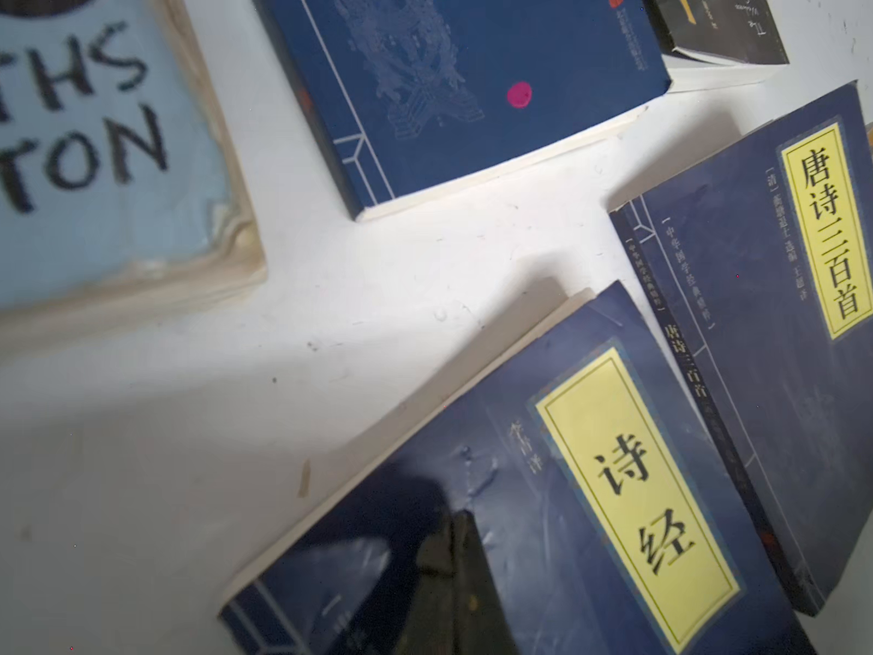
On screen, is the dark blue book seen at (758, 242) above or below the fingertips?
Above.

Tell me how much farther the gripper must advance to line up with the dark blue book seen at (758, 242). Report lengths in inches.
Approximately 4 in.

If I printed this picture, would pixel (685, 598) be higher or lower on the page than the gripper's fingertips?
Lower.

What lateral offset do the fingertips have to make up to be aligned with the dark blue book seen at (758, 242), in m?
Right 0.14 m.

